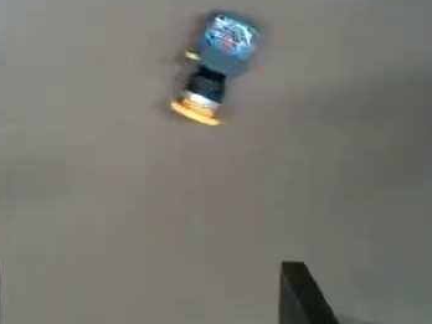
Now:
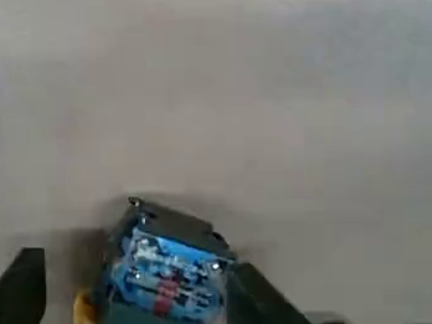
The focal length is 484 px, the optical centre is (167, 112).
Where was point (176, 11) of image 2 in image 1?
out of view
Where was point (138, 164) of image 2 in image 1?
out of view
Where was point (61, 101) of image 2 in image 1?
out of view
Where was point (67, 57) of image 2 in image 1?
out of view
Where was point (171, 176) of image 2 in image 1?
out of view
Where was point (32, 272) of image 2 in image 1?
on the gripper
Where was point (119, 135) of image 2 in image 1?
out of view
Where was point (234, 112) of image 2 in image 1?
out of view
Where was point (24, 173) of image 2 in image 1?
out of view
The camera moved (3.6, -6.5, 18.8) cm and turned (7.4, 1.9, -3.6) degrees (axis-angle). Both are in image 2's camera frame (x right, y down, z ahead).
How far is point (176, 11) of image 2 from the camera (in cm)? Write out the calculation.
Match in image 1: out of view, so can't triangulate
Estimated depth ≈ 15.1 cm
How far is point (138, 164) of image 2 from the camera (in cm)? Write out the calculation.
Match in image 1: out of view, so can't triangulate
Estimated depth ≈ 15.7 cm
